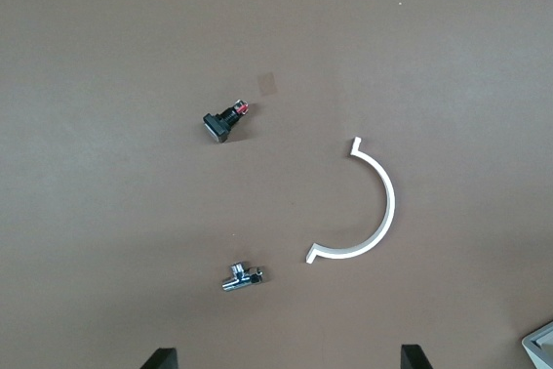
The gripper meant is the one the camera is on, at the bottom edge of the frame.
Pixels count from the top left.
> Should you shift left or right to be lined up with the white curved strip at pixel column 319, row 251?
right
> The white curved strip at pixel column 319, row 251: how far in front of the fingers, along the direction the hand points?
15.3 in
